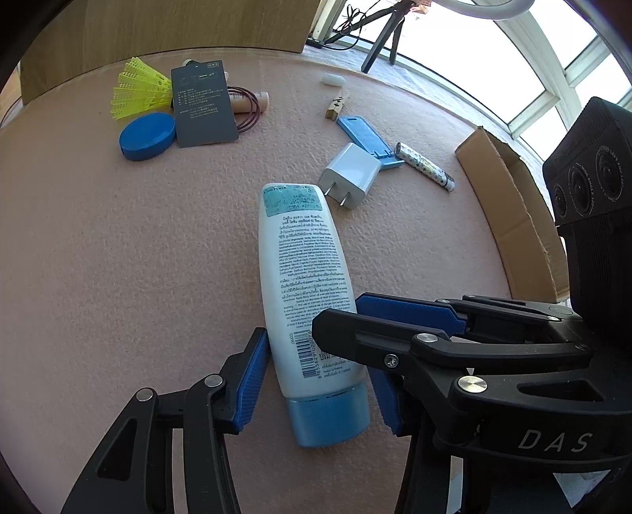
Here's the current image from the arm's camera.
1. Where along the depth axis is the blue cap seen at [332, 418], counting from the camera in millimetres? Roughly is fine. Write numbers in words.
one hundred millimetres
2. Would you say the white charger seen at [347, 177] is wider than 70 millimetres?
no
